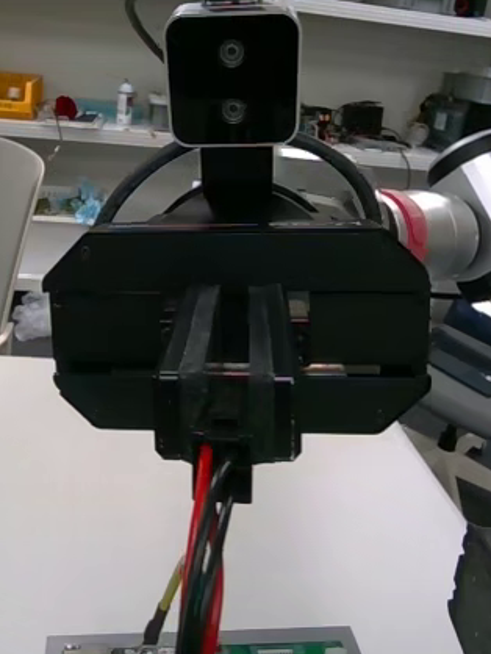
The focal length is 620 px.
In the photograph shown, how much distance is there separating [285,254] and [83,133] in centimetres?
235.7

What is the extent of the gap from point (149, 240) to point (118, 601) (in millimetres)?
486

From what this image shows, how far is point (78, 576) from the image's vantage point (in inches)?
23.48

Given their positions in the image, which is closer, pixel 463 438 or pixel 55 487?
pixel 55 487

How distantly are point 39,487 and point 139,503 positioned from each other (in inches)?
4.50

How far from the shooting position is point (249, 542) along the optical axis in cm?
67.5

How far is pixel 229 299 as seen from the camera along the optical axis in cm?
18.9

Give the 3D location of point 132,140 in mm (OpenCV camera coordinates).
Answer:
(-459, -758, 2406)

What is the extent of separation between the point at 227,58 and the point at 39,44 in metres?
2.692

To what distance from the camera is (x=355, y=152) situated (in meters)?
2.682

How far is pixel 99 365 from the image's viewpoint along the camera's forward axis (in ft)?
0.657

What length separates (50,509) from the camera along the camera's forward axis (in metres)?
0.665

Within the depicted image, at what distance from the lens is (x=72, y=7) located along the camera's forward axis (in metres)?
2.437

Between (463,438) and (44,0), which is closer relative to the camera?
(463,438)

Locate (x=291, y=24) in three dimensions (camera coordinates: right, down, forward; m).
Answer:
(0.015, -0.096, 0.188)

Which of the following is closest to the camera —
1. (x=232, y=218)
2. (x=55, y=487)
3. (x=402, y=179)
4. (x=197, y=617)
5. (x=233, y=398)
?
(x=197, y=617)

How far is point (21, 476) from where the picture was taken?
27.69 inches
